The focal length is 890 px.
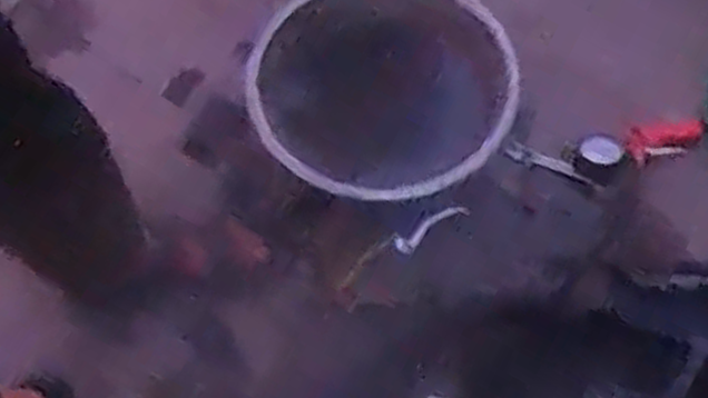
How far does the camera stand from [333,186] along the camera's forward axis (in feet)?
3.972

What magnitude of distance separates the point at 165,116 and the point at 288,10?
275 millimetres

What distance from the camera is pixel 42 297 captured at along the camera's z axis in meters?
1.124

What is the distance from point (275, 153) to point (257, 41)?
253mm

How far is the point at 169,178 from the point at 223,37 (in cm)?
27.2

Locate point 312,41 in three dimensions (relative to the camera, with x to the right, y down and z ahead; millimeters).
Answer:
(-65, -247, 1385)

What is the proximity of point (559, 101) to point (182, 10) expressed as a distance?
627 millimetres

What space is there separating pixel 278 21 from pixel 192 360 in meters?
0.563

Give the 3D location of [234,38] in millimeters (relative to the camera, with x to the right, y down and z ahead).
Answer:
(-193, -261, 1435)

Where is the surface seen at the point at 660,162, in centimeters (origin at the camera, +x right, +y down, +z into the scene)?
(44.7, -5.3, 128.3)

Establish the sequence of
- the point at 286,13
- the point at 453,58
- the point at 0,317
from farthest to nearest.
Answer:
the point at 286,13
the point at 453,58
the point at 0,317

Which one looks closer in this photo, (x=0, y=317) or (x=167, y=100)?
(x=0, y=317)

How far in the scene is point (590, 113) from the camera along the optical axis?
1387 mm

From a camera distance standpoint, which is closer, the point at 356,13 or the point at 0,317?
the point at 0,317

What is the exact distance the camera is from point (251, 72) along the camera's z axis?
1344 millimetres

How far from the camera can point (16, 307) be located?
110.7 centimetres

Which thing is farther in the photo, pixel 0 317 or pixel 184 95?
pixel 184 95

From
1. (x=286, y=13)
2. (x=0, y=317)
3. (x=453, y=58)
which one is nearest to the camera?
(x=0, y=317)

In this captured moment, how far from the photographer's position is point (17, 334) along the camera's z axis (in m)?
1.113

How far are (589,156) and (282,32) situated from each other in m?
0.516

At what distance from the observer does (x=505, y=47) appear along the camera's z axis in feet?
4.212

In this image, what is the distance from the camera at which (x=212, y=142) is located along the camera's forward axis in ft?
4.393

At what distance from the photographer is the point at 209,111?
135.3 cm
